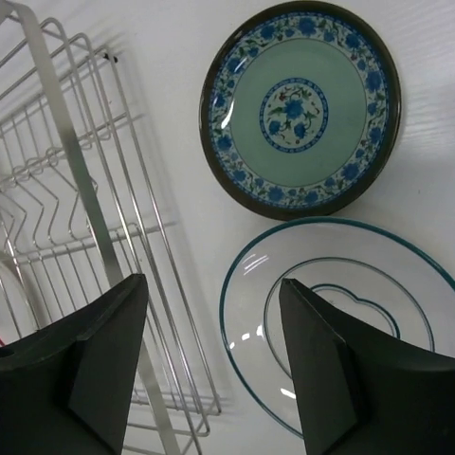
Prompt: Toward the plate at (300, 104): must the rack at (62, 209) shift left or right in the frame?
(A) right
(B) left
Response: A

Prompt: which direction in depth does the plate at (300, 104) travel to get to the rack at (62, 209): farther from the camera or closer to it?
(A) closer
(B) farther
Response: B

Prompt: From the rack at (62, 209), is the plate at (300, 104) down or up in the frame?
(A) down
(B) up
Response: B

